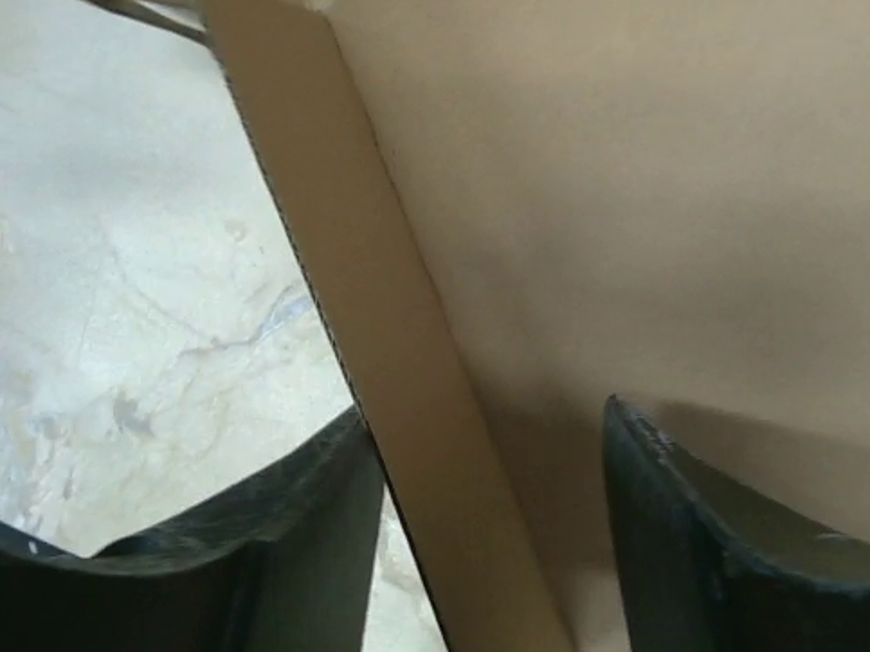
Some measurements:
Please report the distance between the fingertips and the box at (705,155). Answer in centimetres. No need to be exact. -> ~7 cm.
